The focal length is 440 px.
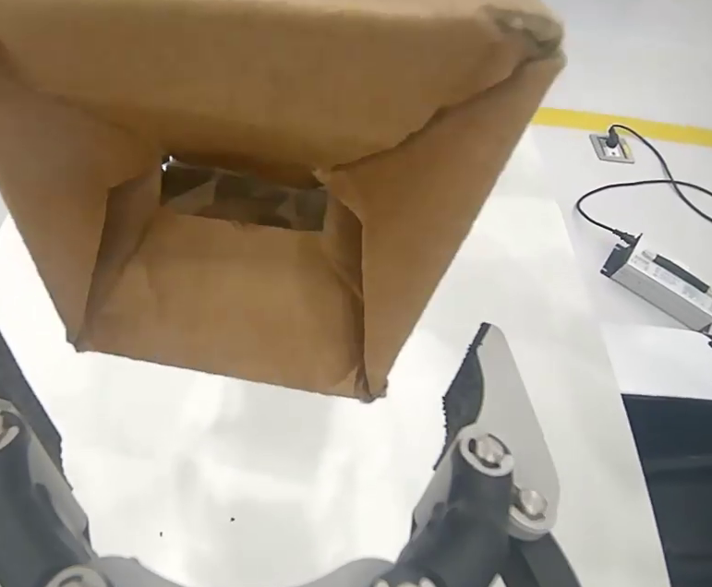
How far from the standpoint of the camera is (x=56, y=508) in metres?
0.061

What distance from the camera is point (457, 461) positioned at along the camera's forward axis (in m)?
0.085

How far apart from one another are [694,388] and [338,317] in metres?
0.829

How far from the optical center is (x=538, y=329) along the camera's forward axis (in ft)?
1.499

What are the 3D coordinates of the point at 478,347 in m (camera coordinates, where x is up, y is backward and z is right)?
(-0.013, -0.118, 0.030)

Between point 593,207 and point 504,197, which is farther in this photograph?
point 593,207

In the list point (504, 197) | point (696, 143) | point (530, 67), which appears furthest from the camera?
point (696, 143)

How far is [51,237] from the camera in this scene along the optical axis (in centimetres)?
7.5

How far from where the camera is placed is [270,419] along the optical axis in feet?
1.132

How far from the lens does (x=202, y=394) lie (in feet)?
1.121

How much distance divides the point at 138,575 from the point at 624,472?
43.5 centimetres

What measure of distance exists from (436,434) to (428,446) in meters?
0.013

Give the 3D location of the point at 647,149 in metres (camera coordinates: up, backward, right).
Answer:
(0.477, -1.681, 0.953)

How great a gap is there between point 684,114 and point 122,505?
7.161 ft

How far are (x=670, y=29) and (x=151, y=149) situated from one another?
9.034ft

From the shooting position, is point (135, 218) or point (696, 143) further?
point (696, 143)

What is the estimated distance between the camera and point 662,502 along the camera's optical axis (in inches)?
28.01

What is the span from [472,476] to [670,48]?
258.0 centimetres

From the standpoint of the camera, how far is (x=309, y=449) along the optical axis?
13.41 inches

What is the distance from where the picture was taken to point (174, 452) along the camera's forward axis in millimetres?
312

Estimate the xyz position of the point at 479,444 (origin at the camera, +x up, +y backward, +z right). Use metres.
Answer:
(-0.028, -0.088, 0.023)

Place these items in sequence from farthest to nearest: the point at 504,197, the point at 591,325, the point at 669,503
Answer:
1. the point at 669,503
2. the point at 504,197
3. the point at 591,325
